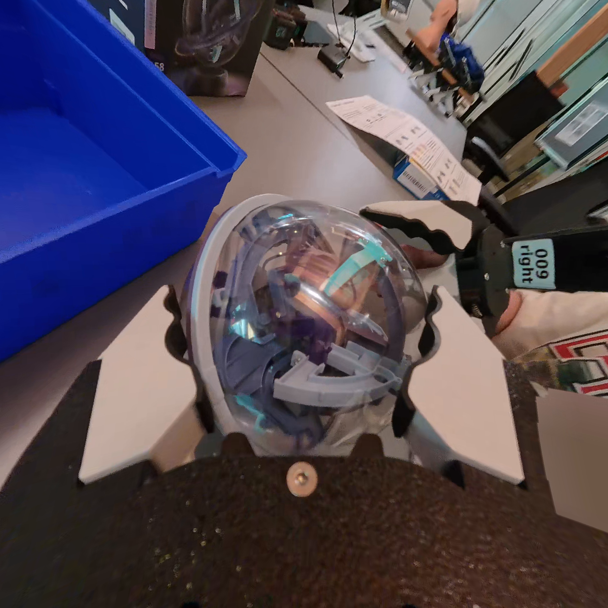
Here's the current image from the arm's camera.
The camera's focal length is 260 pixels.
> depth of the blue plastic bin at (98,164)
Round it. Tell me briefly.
Looks like 24 cm.
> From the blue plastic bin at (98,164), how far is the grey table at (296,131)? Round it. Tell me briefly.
Around 32 cm, point to point.
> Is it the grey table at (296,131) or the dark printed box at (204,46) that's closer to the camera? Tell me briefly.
Looks like the dark printed box.
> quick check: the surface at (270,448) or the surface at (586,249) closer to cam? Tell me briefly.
It looks like the surface at (270,448) is nearer.
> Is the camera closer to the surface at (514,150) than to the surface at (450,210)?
nope
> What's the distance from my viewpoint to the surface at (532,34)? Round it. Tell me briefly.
The surface at (532,34) sits about 484 cm away.
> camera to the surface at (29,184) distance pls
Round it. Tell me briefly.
The camera is 20 cm from the surface at (29,184).
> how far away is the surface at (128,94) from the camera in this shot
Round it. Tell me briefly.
20 cm or so.
